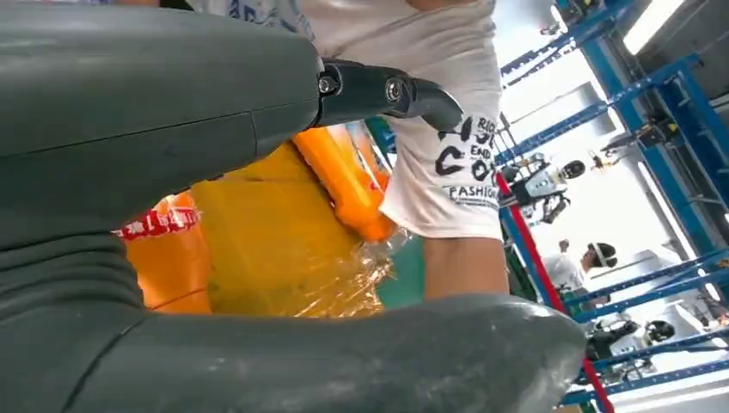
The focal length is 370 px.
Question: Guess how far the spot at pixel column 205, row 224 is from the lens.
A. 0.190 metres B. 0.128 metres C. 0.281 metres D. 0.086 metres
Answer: C

